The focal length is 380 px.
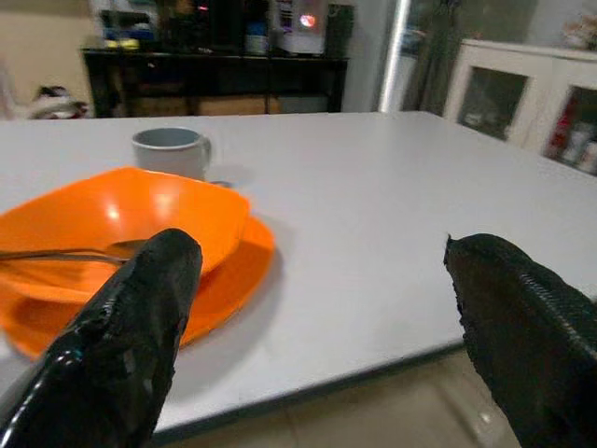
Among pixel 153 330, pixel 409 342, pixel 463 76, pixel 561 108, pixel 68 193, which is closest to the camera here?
pixel 153 330

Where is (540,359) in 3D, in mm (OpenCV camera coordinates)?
(42, 24, 65)

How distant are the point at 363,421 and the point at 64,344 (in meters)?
0.954

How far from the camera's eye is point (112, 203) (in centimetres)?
34.3

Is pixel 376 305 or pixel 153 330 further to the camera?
pixel 376 305

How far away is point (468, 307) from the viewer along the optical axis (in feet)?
0.295

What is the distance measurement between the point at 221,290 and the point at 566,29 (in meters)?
1.410

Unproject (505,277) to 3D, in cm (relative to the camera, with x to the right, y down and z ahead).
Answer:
(4.1, 1.1, 7.5)

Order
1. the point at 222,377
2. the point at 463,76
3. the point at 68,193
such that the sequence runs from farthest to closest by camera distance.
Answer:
1. the point at 463,76
2. the point at 68,193
3. the point at 222,377

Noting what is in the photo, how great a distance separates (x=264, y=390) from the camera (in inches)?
9.39

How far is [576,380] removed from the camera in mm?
58

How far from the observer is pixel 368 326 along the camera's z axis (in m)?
0.294

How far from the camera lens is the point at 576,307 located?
0.064 meters

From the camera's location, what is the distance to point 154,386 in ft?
0.226

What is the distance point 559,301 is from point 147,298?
0.073 metres

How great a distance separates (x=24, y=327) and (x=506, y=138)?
1.290 m

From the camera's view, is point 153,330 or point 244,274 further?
point 244,274

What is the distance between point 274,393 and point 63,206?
0.233 m

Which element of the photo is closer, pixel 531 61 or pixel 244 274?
pixel 244 274

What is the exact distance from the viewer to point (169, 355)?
7.7 centimetres

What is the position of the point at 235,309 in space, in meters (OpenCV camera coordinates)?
(-0.047, 0.066, 0.284)

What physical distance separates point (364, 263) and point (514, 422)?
0.291 meters

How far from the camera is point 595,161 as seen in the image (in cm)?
95.8
